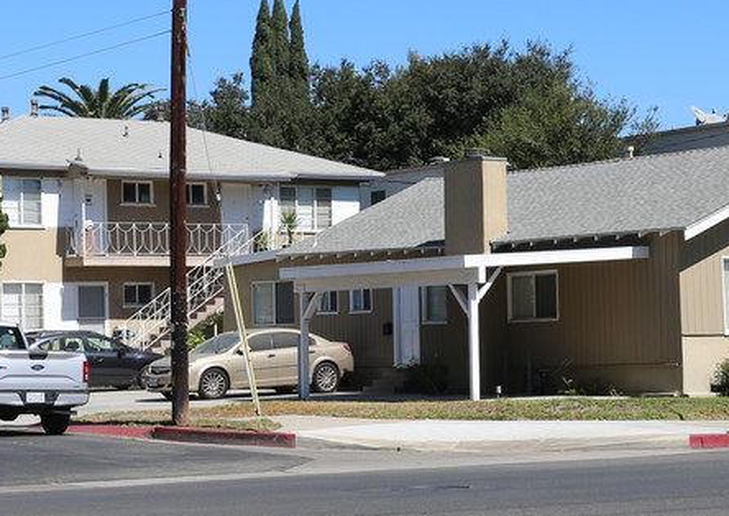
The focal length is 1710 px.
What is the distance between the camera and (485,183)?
115 ft

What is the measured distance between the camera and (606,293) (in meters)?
35.1

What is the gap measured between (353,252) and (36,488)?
66.9 ft

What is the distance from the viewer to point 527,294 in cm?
3691

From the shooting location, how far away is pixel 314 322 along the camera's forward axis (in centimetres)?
4253

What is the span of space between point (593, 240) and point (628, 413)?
6.56 meters

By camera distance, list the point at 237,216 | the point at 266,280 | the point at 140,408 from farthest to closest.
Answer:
the point at 237,216 > the point at 266,280 > the point at 140,408

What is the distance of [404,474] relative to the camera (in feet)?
64.8

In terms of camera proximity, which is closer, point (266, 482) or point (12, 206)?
point (266, 482)

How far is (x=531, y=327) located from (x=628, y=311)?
9.10ft

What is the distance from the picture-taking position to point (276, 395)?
38.5 meters

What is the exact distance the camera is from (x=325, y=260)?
41400mm

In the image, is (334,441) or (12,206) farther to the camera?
(12,206)

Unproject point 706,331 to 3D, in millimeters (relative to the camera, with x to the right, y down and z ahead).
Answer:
(6769, 1445, 33850)

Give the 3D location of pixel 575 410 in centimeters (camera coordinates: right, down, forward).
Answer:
(362, 260, 2933)

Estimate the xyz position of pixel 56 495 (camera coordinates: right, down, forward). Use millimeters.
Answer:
(-3221, 2483, 17856)

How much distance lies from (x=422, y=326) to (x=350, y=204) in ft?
59.9

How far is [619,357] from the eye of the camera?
34619mm

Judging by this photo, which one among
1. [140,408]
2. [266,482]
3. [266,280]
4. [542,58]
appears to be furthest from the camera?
[542,58]

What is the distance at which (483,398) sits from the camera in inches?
1408

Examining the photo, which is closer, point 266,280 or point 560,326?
point 560,326

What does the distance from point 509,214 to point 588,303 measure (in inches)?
155

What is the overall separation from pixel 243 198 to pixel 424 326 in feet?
56.7
